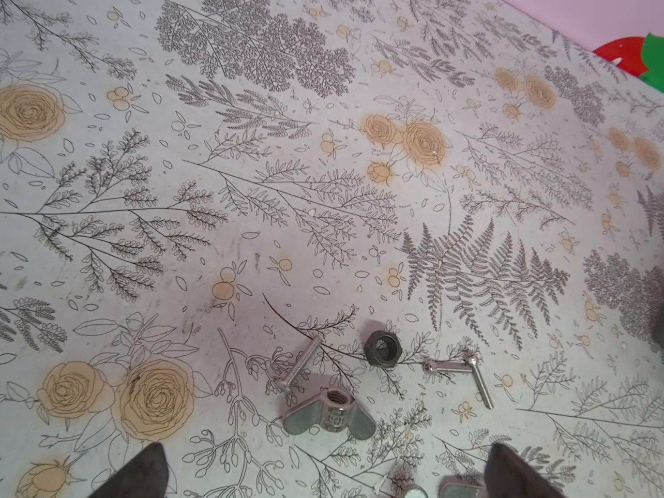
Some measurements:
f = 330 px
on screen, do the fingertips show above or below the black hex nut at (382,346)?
Below
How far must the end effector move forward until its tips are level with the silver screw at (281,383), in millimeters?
79 mm
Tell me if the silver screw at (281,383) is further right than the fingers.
No
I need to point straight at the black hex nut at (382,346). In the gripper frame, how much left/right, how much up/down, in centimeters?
Right by 3.3 cm; down by 5.2 cm
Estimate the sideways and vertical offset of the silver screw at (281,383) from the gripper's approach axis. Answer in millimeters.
Left by 29 mm; down by 51 mm
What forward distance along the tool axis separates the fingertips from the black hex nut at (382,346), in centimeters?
11.0 cm
